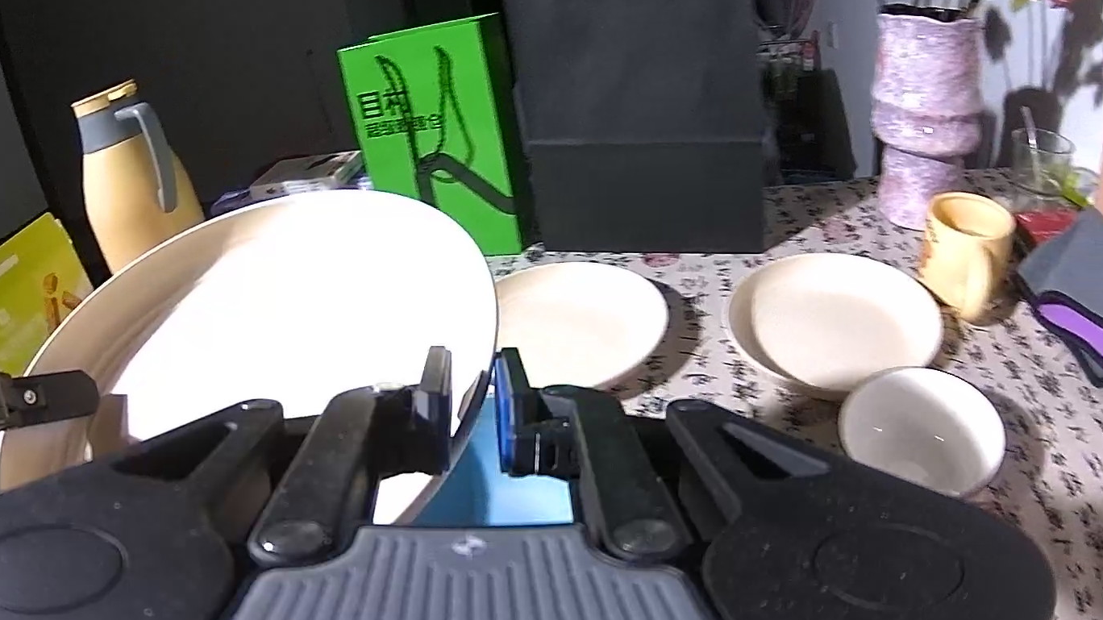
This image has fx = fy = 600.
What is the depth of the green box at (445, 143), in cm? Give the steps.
Physical size ~ 18.8 cm
Opposite edges: (364, 159), (517, 130)
Apparent size = sqrt((517 - 364)**2 + (159 - 130)**2) = 156 px
Distance = focal length * physical size / apparent size = 600 * 18.8 / 156 = 72.3 cm
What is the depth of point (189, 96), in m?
3.029
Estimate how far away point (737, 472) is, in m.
0.065
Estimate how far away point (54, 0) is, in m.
2.802
